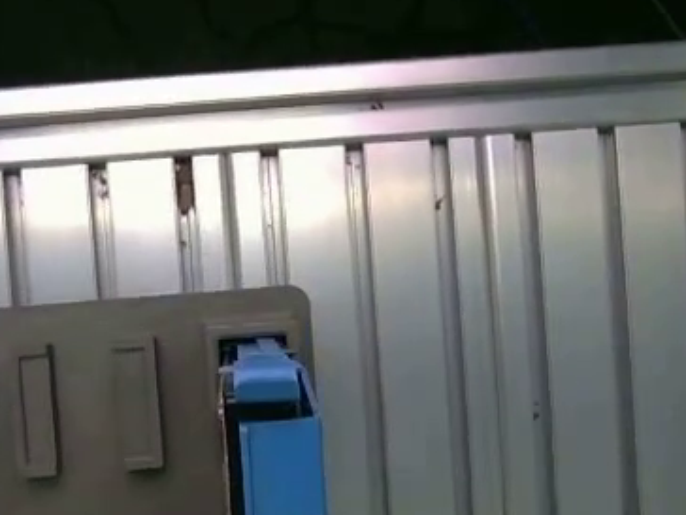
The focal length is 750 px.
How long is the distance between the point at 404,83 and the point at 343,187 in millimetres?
56

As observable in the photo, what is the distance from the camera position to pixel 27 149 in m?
0.333

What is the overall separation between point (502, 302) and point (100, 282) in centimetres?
18.9

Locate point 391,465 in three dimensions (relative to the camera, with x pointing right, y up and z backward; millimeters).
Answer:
(22, -98, -354)

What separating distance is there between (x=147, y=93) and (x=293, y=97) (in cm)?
6.7

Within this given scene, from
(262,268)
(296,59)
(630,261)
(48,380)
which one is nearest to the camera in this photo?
(48,380)

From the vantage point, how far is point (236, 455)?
187mm

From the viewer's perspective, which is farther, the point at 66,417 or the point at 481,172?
the point at 481,172

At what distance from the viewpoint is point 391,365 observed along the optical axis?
0.356 meters

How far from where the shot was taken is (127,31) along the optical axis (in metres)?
1.168

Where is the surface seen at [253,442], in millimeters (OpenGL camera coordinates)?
(-23, -47, -187)

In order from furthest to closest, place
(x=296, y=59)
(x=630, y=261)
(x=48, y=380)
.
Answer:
(x=296, y=59) → (x=630, y=261) → (x=48, y=380)

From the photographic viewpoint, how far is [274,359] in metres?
0.196

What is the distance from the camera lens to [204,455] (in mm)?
330

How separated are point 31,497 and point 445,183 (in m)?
0.242

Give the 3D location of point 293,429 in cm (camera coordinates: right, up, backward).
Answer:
(-1.3, -4.4, -18.8)

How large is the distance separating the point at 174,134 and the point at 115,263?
66mm

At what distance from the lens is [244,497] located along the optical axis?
0.609ft

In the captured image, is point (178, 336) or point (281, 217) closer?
point (178, 336)

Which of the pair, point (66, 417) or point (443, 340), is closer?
point (66, 417)

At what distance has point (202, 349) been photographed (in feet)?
1.090

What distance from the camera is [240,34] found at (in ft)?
3.916

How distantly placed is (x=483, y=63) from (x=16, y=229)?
232 millimetres
